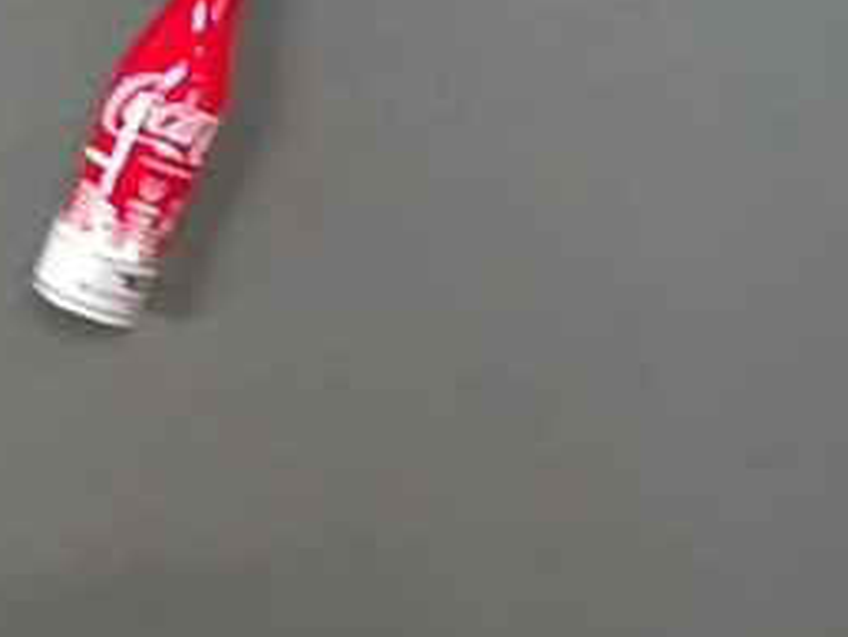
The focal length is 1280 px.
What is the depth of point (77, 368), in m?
0.641
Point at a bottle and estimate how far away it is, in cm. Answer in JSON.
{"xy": [160, 120], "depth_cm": 56.4}
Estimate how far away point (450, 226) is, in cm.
62.0
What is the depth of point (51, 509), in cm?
65.9
